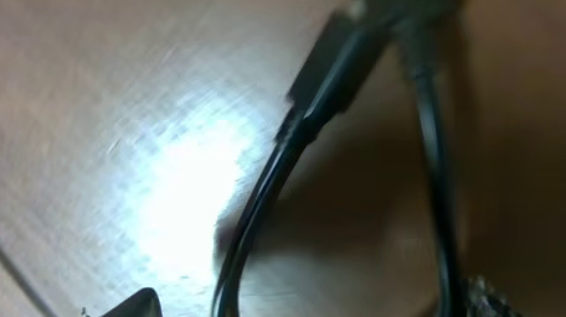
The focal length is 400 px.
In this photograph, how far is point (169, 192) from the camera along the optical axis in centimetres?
11.1

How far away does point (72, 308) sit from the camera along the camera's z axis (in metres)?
0.13

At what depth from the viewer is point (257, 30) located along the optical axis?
0.308 ft

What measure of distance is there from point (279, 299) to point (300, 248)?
18 mm

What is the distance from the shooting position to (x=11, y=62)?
4.45 inches

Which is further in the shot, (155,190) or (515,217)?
(155,190)

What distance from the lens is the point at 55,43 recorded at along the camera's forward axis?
10.8cm

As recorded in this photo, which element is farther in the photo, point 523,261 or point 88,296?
point 88,296

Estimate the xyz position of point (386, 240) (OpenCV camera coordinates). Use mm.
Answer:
(26, 21, 99)

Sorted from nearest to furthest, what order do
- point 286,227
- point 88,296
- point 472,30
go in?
1. point 472,30
2. point 286,227
3. point 88,296

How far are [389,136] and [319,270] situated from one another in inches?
1.57

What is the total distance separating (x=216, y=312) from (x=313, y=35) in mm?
82

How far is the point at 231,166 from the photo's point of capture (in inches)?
4.10

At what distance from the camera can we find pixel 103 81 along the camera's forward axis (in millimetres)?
107

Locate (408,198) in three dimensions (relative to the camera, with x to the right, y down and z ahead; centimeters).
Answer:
(3.0, 1.0, 9.5)

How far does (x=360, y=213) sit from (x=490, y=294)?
0.04 m

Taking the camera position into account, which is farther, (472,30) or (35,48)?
(35,48)

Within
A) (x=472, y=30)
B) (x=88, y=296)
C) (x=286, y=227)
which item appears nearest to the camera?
(x=472, y=30)

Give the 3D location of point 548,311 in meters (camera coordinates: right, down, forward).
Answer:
(0.064, 0.037, 0.093)

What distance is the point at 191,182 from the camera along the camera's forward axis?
10.8 cm

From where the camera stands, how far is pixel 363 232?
10.0cm

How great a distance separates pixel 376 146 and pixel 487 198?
2.8 cm

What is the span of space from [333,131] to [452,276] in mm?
46
